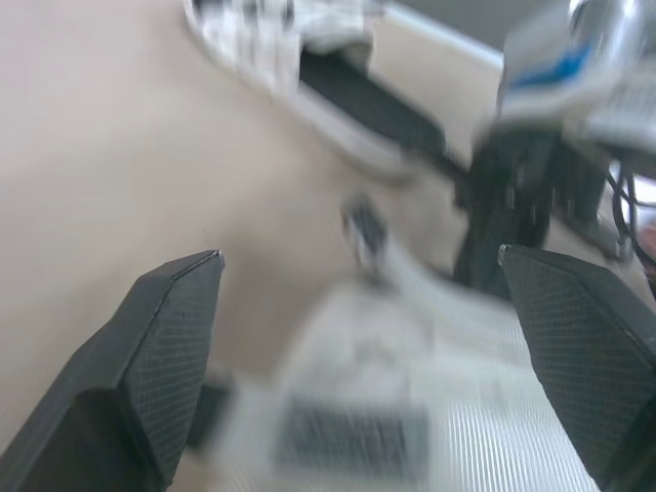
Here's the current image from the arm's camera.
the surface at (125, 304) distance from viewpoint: 7 cm.
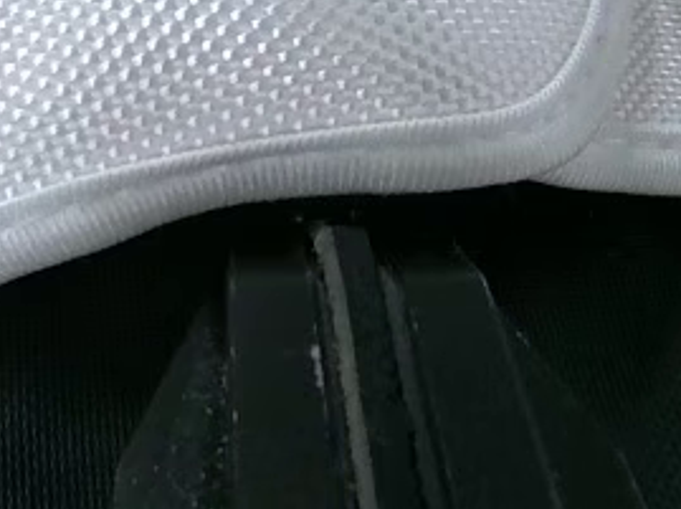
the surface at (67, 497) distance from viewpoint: 9 cm.
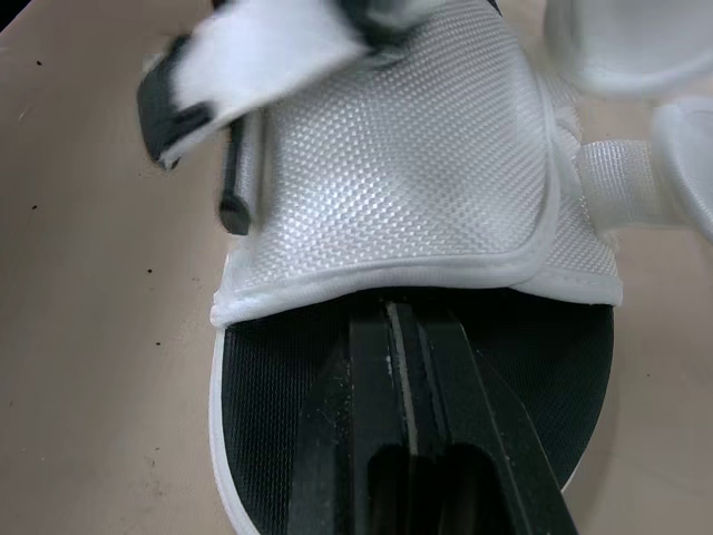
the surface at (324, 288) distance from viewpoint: 8 cm.
